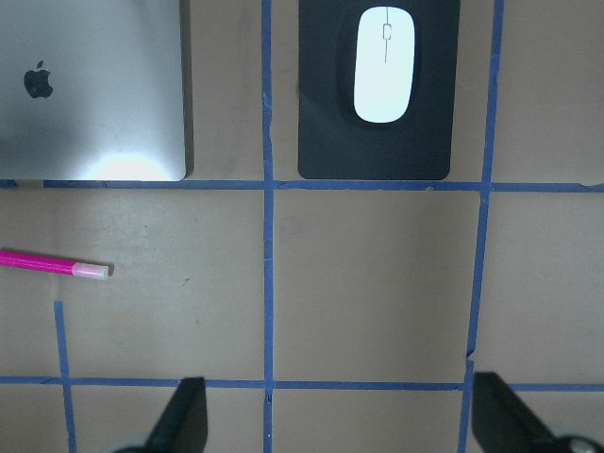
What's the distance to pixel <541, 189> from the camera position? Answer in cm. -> 48.3
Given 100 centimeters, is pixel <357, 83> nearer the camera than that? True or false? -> true
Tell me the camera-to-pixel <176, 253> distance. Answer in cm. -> 50.0
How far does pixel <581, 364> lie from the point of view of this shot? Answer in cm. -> 52.0
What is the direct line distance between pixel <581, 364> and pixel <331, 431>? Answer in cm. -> 31.0
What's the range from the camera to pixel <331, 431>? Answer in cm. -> 53.9
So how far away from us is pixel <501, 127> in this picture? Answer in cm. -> 47.1
